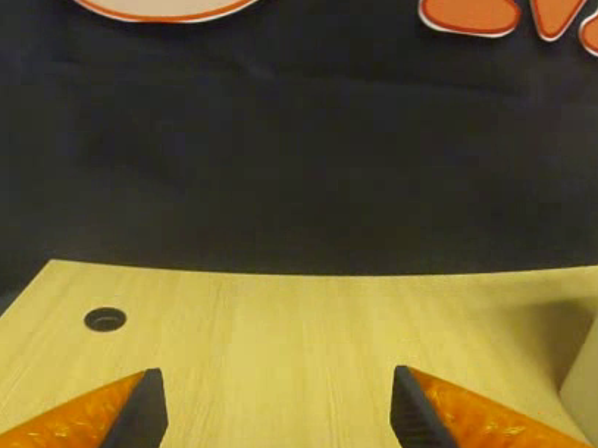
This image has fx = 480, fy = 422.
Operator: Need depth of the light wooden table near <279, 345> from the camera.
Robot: Roughly 21.6 in
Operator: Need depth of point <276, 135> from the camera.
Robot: Roughly 21.2 in
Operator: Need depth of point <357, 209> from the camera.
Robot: Roughly 23.7 in
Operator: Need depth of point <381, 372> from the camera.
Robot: Roughly 20.2 in
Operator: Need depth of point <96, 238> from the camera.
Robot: Roughly 24.1 in
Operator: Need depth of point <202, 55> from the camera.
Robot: Roughly 18.8 in
